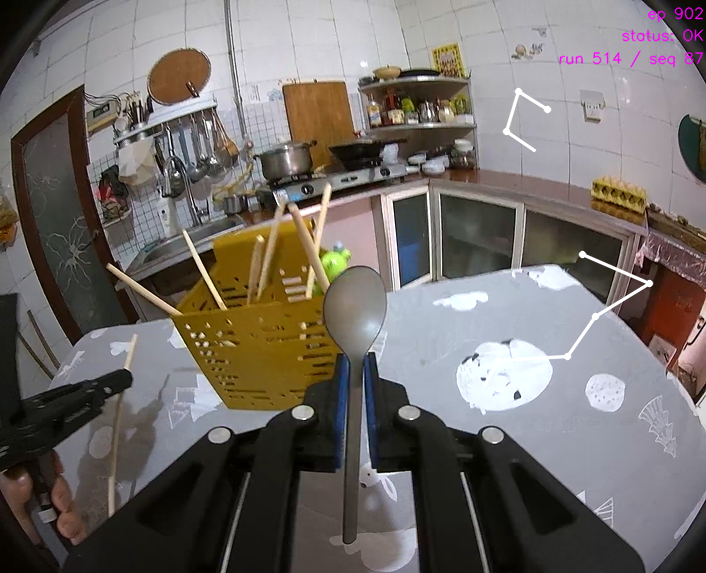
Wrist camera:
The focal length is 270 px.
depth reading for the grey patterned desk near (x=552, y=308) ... 30.9 cm
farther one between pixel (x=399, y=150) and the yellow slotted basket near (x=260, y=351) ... pixel (x=399, y=150)
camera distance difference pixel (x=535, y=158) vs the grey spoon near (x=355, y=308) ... 107.9 cm
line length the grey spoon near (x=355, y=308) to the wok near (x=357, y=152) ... 133.4 cm
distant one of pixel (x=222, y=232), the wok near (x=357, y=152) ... the wok near (x=357, y=152)
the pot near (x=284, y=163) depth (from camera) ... 110.4 cm
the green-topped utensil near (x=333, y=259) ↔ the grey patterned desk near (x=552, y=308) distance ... 32.6 cm
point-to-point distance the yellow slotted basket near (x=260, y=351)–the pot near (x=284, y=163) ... 111.0 cm
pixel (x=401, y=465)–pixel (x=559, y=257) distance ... 121.5 cm
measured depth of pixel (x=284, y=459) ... 5.6 cm
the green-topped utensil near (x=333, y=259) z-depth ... 17.6 cm
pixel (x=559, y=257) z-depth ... 90.7 cm
